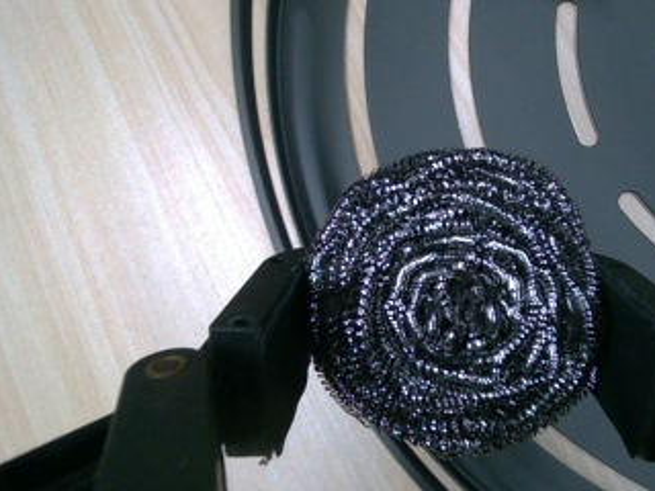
Prompt: need width of the round steel wool scrubber
Measure in centimetres.
Response: 4.5

Prompt: Depth estimate for the round steel wool scrubber, please. Measure in centimetres.
Response: 6.5

